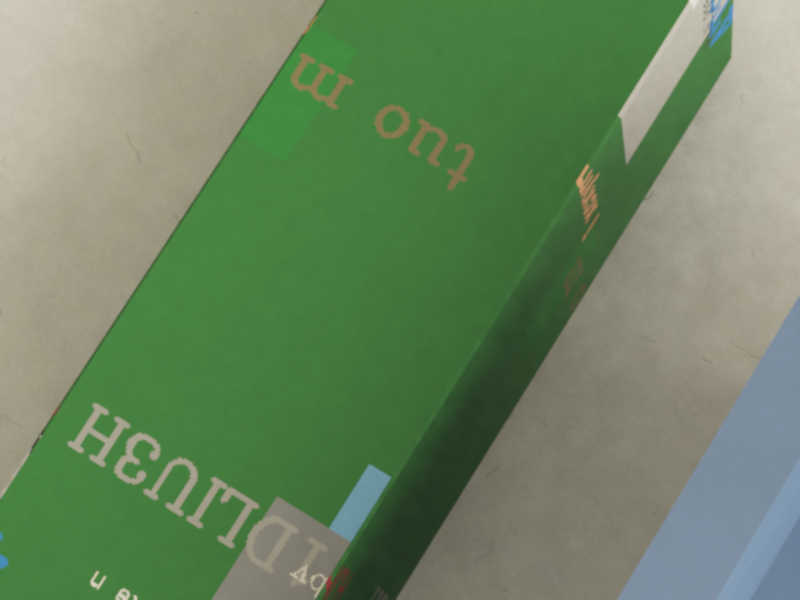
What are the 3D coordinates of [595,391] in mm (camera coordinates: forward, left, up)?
(478, -44, -21)

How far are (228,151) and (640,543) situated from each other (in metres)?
0.127

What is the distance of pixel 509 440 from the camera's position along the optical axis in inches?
18.83

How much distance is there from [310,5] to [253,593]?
16.5 centimetres

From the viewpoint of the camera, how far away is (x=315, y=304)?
42.0cm

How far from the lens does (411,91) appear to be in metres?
0.428

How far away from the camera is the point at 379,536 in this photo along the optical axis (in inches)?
16.64

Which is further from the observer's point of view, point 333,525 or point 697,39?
point 697,39

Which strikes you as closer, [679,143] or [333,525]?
[333,525]

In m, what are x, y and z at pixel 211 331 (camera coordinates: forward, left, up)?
(0.421, 0.037, -0.006)

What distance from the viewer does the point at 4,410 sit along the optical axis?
0.496 meters

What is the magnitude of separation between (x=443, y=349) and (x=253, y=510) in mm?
48

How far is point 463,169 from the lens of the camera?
1.386 ft

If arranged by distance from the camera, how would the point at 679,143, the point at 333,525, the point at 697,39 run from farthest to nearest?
the point at 679,143, the point at 697,39, the point at 333,525

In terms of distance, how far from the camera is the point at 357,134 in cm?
42.7

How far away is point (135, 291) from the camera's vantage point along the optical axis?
42.6cm

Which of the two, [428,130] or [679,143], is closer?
[428,130]

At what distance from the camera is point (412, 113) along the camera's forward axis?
1.401ft

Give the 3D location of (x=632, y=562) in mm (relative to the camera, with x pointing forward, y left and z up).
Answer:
(468, -51, -58)

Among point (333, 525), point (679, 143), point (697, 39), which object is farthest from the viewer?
point (679, 143)

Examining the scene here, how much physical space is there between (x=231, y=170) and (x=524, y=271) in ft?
0.207

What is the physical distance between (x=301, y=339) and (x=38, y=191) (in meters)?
0.118

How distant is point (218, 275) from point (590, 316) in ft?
0.326
